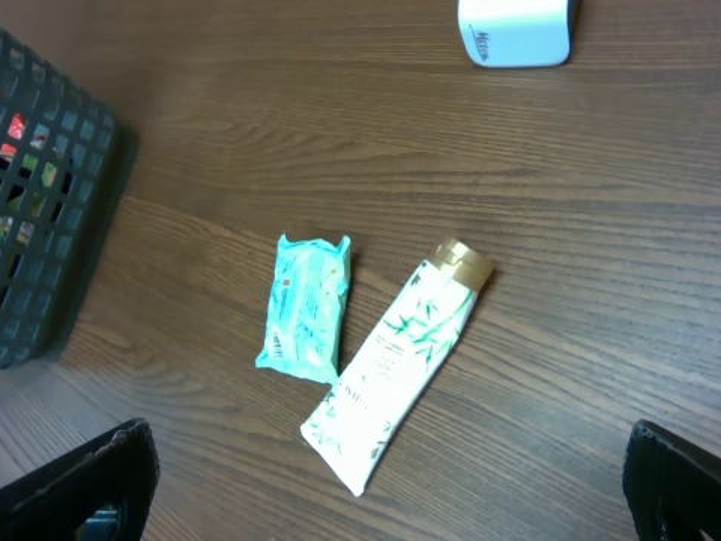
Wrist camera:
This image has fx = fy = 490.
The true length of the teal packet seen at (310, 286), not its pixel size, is 121 mm.
